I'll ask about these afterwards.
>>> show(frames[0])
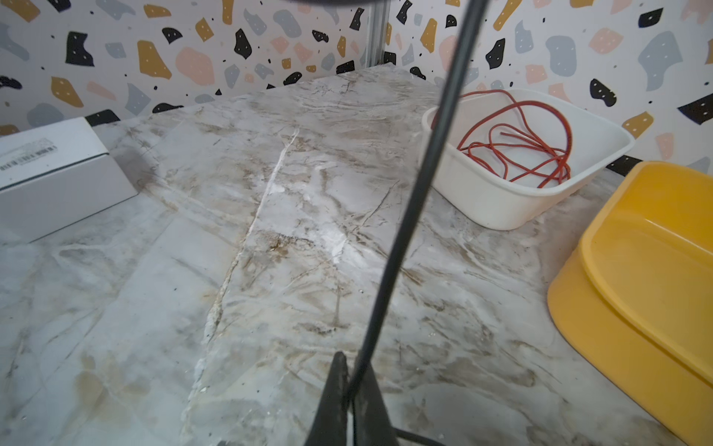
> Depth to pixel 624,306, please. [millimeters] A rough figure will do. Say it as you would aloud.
one hundred forty-nine millimetres
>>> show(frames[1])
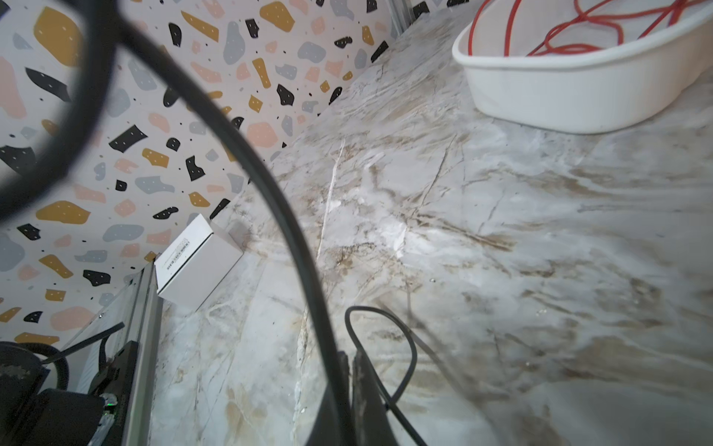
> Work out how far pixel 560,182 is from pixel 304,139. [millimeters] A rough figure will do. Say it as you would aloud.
three hundred ninety millimetres
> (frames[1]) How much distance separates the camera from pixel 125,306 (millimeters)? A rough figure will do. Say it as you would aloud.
four hundred forty-two millimetres
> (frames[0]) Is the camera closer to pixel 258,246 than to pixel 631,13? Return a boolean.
true
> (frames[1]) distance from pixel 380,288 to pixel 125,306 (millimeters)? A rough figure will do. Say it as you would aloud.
four hundred ninety-two millimetres
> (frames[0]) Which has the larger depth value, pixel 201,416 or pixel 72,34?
pixel 72,34
